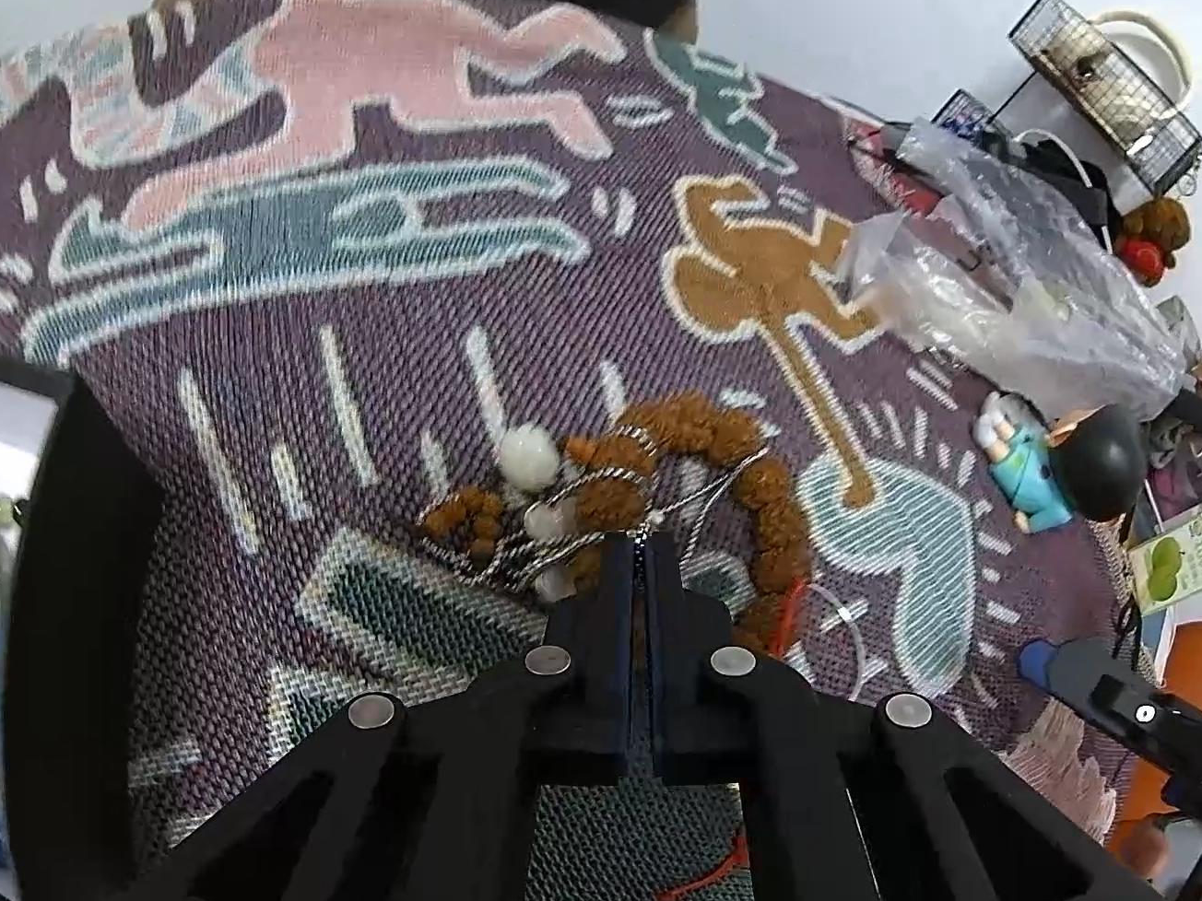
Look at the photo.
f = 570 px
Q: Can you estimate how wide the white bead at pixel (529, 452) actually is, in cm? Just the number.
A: 1.7
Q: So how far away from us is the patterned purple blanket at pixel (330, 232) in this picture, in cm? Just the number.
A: 17.7
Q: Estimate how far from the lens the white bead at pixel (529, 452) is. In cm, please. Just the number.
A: 15.4
